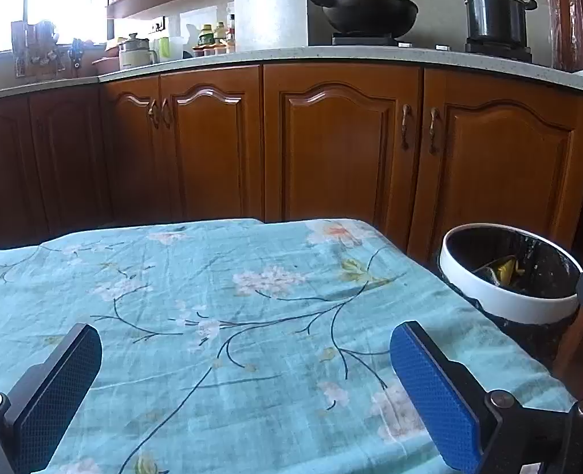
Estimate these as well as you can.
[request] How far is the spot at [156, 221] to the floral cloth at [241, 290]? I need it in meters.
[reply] ~1.189 m.
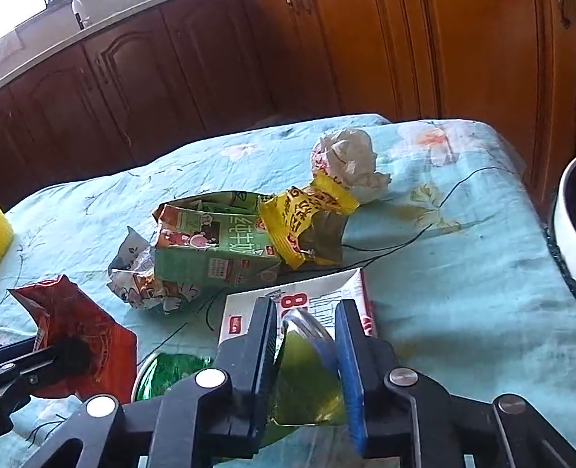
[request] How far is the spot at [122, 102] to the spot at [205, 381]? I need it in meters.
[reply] ~1.538 m.
